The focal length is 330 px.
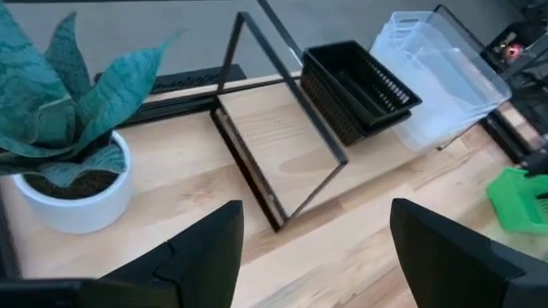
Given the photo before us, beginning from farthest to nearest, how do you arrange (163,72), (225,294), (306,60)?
1. (163,72)
2. (306,60)
3. (225,294)

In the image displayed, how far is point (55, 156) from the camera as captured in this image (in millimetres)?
272

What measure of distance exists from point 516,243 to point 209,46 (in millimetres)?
1630

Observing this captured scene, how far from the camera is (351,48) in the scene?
0.527 m

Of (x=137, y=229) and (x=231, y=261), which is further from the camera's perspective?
(x=137, y=229)

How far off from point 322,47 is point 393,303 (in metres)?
0.374

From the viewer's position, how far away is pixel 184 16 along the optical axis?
6.094ft

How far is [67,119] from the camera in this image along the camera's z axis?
275mm

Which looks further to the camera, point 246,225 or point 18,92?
point 246,225

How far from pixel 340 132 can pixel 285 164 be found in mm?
101

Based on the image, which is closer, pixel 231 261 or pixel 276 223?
pixel 231 261

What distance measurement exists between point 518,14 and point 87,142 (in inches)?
200.45

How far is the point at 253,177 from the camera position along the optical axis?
460mm

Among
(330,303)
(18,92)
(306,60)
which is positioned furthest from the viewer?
(306,60)

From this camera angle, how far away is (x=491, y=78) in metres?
0.526

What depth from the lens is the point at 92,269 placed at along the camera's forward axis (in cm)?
34.4

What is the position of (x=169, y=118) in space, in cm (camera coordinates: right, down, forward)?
(-14.6, -4.9, 46.9)

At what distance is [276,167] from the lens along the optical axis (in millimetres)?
432

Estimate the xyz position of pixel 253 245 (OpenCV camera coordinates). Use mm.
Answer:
(-25, 114, 413)

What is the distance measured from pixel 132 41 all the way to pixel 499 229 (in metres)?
1.672

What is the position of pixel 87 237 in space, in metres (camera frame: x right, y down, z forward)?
(-0.200, 0.089, 0.358)

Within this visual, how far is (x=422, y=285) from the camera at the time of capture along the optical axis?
8.3 centimetres
